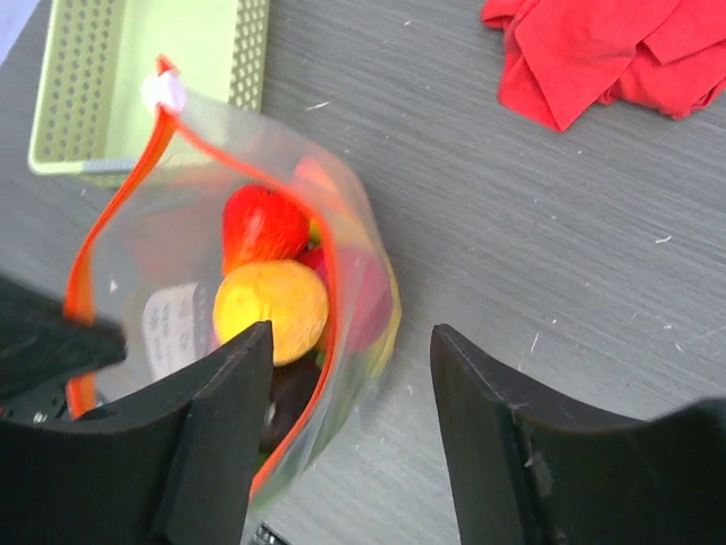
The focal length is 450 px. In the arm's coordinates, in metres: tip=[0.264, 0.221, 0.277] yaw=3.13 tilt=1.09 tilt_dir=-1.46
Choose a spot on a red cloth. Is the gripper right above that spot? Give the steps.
Red cloth: at (575, 53)
Where the gripper would land: (419, 355)
Gap right in the image ≈ 0.138 m
Gap up in the image ≈ 0.237 m
Image right, in the arm's axes = (cos(yaw), sin(yaw)) = (cos(3.13), sin(3.13)) = (-1.000, 0.012)
Image up, in the arm's axes = (-sin(yaw), cos(yaw)) = (-0.012, -1.000)
Move = gap right × image right + gap up × image up = 0.138 × (-1.000, 0.012) + 0.237 × (-0.012, -1.000) = (-0.141, -0.235) m
Goal = tip + move = (0.264, 0.221) + (-0.141, -0.235) = (0.123, -0.014) m
Distance to move = √((-0.141)² + (-0.235)²) = 0.274 m
Lined up (within 0.02 m)? 0.274 ≥ 0.02, so no
